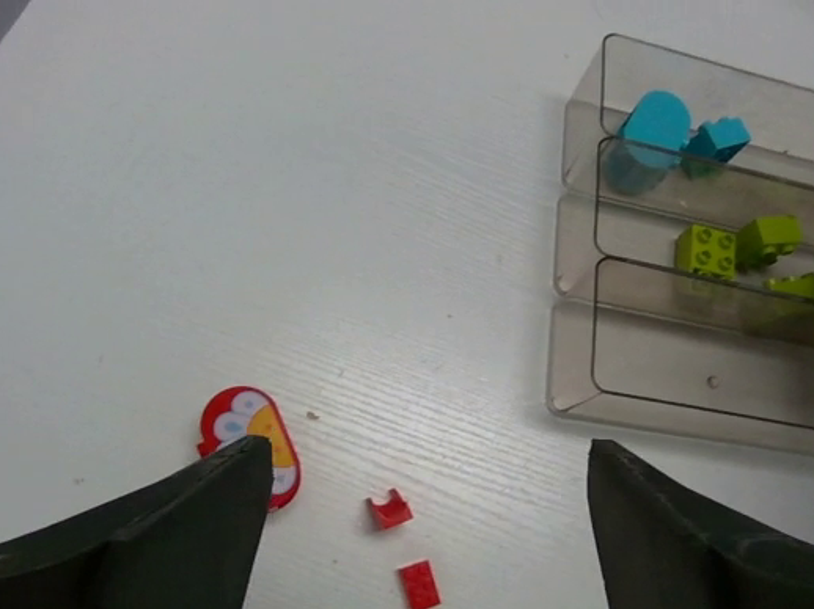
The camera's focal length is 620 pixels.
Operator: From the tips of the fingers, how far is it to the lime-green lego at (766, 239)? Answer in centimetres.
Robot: Close to 34.8 centimeters.
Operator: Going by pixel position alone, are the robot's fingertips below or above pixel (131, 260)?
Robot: In the image, the robot's fingertips are below pixel (131, 260).
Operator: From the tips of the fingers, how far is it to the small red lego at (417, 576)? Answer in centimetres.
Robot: Close to 19.7 centimeters.
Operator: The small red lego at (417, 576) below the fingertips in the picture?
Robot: Yes.
